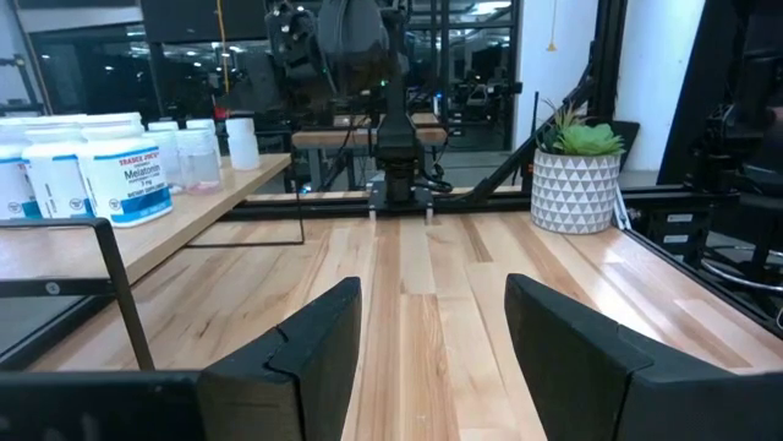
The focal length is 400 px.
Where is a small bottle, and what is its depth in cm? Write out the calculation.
Position in the image: (193, 139)
Edge pixels: (182, 163), (215, 158)
Apparent size = sqrt((215 - 182)**2 + (163 - 158)**2) = 33 px
True size ~ 3.2 cm
Depth = focal length * true size / apparent size = 400 * 3.2 / 33 = 38.8 cm
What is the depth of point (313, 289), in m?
0.504
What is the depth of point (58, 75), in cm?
309.9
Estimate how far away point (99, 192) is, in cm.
29.2
